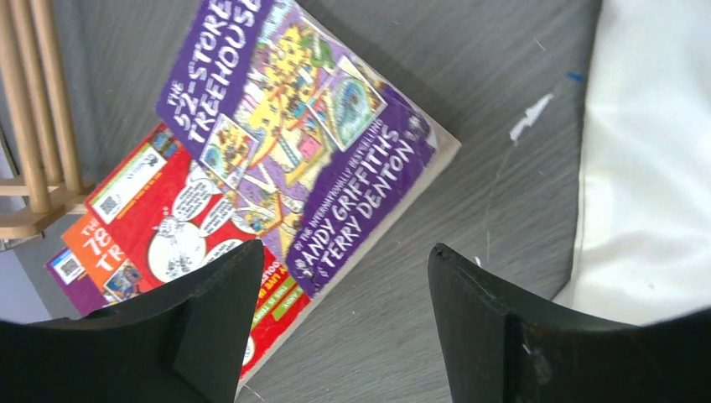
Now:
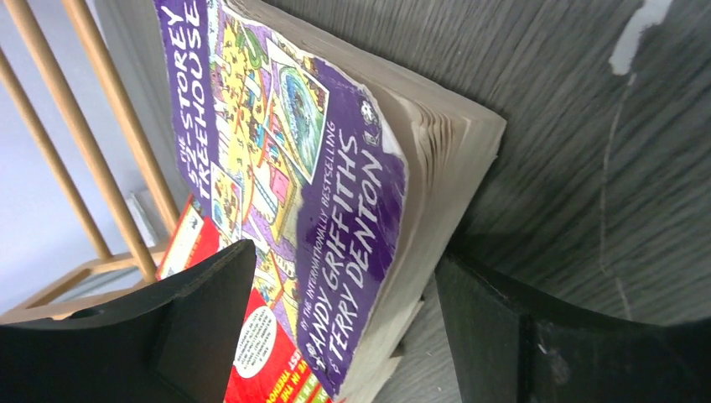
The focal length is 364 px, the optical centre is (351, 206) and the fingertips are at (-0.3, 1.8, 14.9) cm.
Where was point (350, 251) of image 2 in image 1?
[365, 196]
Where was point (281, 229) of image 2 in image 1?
[298, 177]
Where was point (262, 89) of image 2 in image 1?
[316, 81]
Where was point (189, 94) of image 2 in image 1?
[214, 54]
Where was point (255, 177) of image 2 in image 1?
[281, 136]
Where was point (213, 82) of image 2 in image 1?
[256, 57]
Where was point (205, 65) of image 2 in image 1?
[251, 41]
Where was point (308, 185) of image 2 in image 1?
[340, 152]
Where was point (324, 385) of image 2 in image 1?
[304, 287]
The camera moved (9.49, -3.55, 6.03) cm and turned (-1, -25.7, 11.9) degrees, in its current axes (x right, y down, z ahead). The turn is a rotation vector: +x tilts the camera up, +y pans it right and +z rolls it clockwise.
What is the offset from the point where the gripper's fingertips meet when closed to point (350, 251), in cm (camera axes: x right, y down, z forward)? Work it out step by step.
Same point in image 1: (365, 196)
Lens distortion: small
With the camera's turn undone = (365, 196) rotated by (1, 25.7, -11.9) degrees = (539, 166)
Shift in x = 539 - 350 = 189 px
Pixels from centre = 539 - 351 = 188 px
Depth = (focal length * move right - pixels from centre * move ahead) / shift = (364 * 9.49 - 188 * 6.03) / 189 = (3454.36 - 1133.64) / 189 = 2320.72 / 189 = 12.3 cm
Right of the camera = (x - centre x) * depth / focal length = (350 - 351) * 12.3 / 364 = 0.0 cm
Down from the camera = (y - centre y) * depth / focal length = (251 - 206) * 12.3 / 364 = 1.5 cm
From the fingertips = (right, down, depth) - fingertips = (0.0, 1.5, 12.3) - (-0.3, 1.8, 14.9) = (0.3, -0.3, -2.6) cm
Between the fingers? no
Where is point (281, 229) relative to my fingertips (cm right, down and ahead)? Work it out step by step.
Same point in image 1: (298, 177)
Lens distortion: small
With the camera's turn undone = (298, 177) rotated by (1, 25.7, -11.9) degrees = (458, 164)
Shift in x = 458 - 281 = 177 px
Pixels from centre = 458 - 351 = 107 px
Depth = (focal length * move right - pixels from centre * move ahead) / shift = (364 * 9.49 - 107 * 6.03) / 177 = (3454.36 - 645.21) / 177 = 2809.15 / 177 = 15.9 cm
Right of the camera = (x - centre x) * depth / focal length = (281 - 351) * 15.9 / 364 = -3.1 cm
Down from the camera = (y - centre y) * depth / focal length = (229 - 206) * 15.9 / 364 = 1.0 cm
From the fingertips = (right, down, depth) - fingertips = (-3.1, 1.0, 15.9) - (-0.3, 1.8, 14.9) = (-2.8, -0.8, 1.0) cm
Between the fingers? maybe
